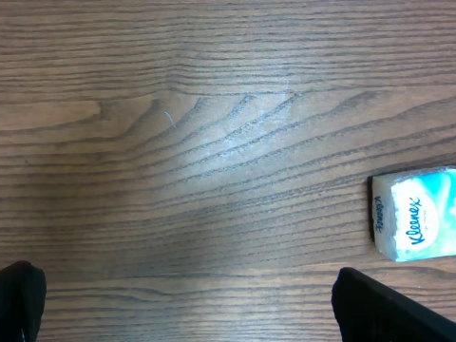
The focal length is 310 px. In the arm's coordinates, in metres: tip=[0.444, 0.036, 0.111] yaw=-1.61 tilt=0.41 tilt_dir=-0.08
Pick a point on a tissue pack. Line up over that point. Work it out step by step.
Tissue pack: at (430, 214)
Going straight down, the gripper lands at: (180, 213)
Error right in the picture ≈ 0.151 m
Error up in the picture ≈ 0.006 m
Picture right, in the arm's axes = (cos(yaw), sin(yaw)) = (cos(-1.61), sin(-1.61)) = (-0.039, -0.999)
Picture up, in the arm's axes = (-sin(yaw), cos(yaw)) = (0.999, -0.039)
Move = error right · picture right + error up · picture up = 0.151 · (-0.039, -0.999) + 0.006 · (0.999, -0.039) = (0.000, -0.151) m
New position = tip + move = (0.444, 0.036) + (0.000, -0.151) = (0.444, -0.115) m
Length of the move = √(0.000² + (-0.151)²) = 0.151 m
Already lined up (within 0.02 m)? 0.151 ≥ 0.02, so no
